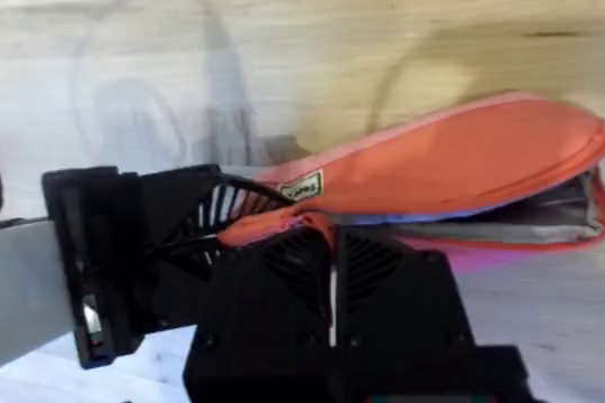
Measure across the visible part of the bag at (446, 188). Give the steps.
True span ≈ 19.9 cm
Opposite edges: (222, 231), (600, 160)
Span in the image = sqrt((600 - 222)^2 + (231 - 160)^2) = 385 px
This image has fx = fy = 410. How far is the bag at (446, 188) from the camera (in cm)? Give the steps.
Distance from the camera = focal length * true span / span in the image = 410 * 19.9 / 385 = 21.2 cm
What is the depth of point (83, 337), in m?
0.200
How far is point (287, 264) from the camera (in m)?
0.152
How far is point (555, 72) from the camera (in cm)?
25.3
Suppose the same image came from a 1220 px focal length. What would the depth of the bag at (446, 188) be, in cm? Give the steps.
Distance from the camera = focal length * true span / span in the image = 1220 * 19.9 / 385 = 63.1 cm
